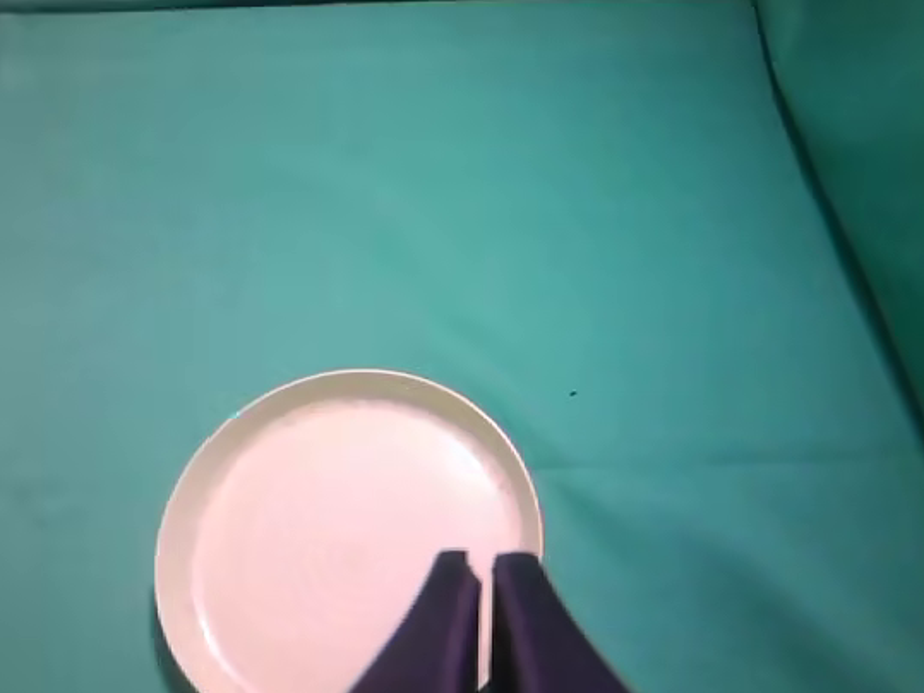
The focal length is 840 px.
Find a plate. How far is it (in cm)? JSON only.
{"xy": [309, 515], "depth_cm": 44.0}
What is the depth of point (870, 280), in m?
0.477
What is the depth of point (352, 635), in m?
0.413
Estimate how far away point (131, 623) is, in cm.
41.6
